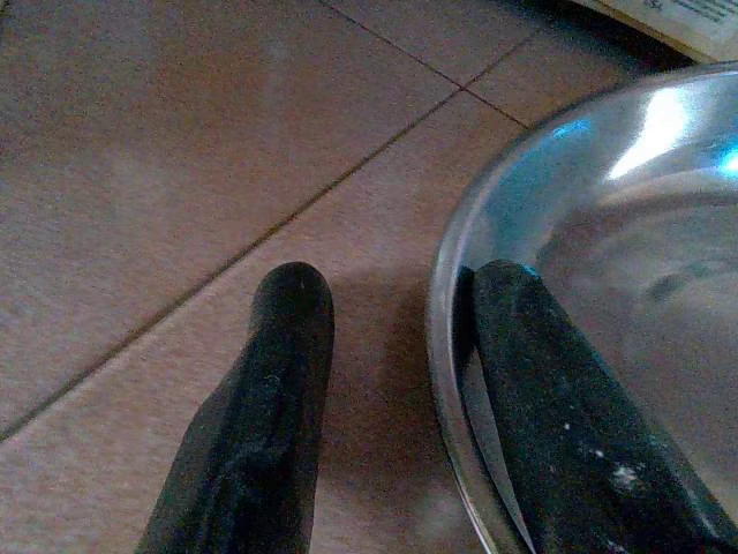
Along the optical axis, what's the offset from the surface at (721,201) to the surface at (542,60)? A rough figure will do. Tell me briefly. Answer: 0.08 m behind.
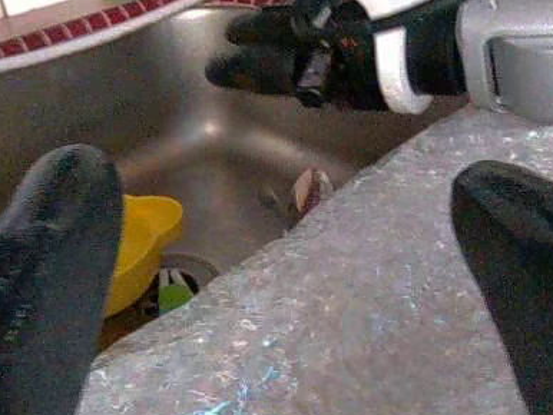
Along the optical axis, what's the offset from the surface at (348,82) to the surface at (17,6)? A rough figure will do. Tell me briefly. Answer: 0.22 m behind.
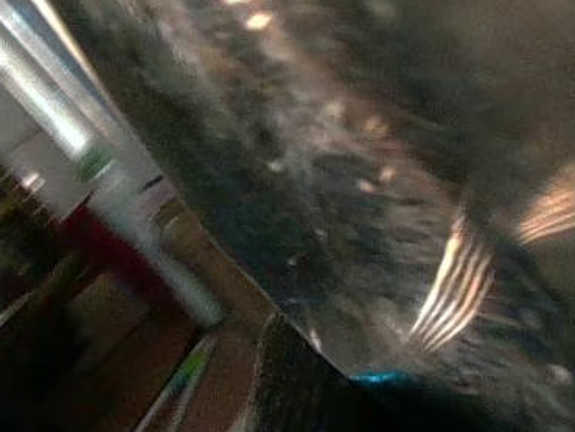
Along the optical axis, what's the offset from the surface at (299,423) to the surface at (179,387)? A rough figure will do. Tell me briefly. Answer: 0.49 m behind.
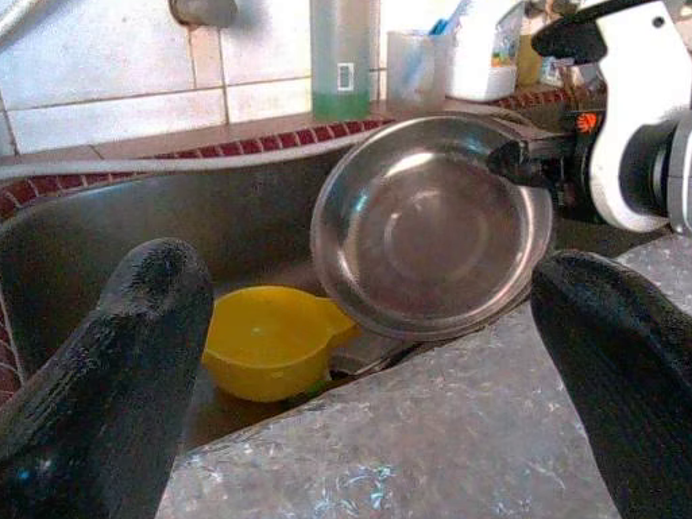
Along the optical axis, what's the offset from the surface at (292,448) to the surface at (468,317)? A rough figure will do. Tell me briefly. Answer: 0.23 m behind.
